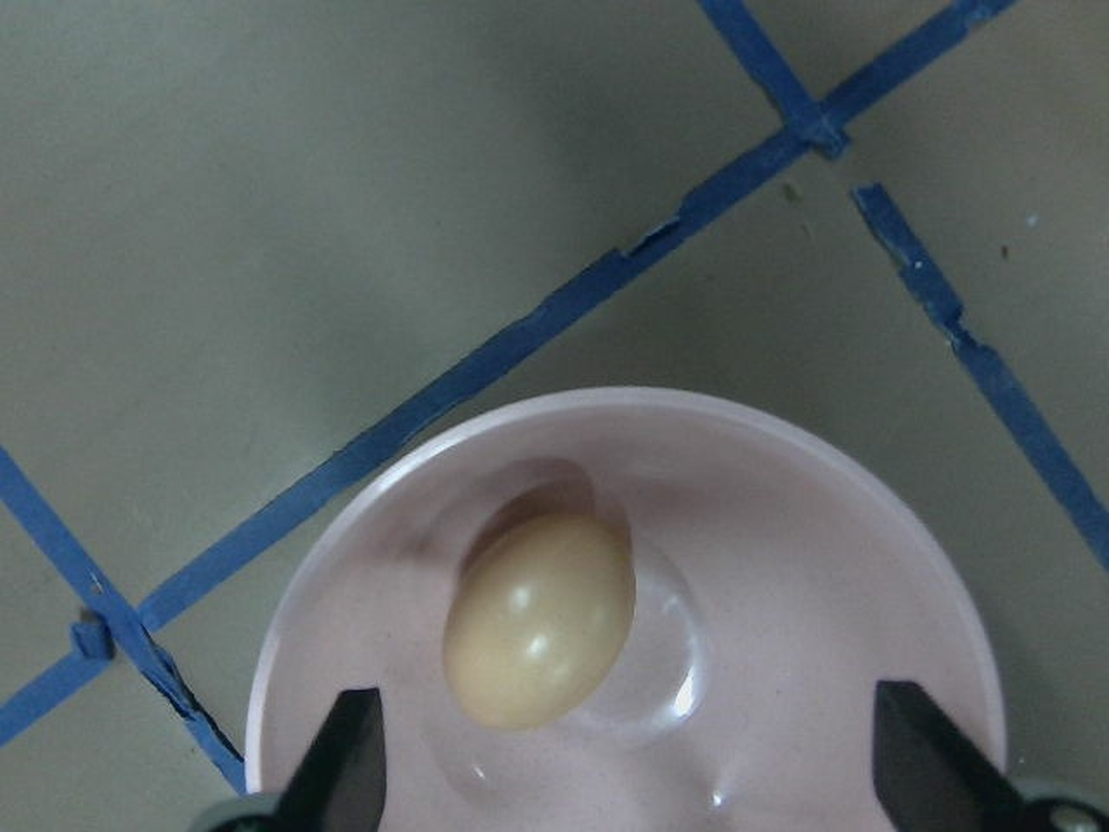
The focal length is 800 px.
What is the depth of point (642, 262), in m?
0.218
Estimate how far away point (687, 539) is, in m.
0.212
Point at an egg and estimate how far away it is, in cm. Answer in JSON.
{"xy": [541, 614], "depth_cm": 19.1}
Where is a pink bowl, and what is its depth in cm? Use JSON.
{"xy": [794, 588], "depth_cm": 20.3}
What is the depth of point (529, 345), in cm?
21.9
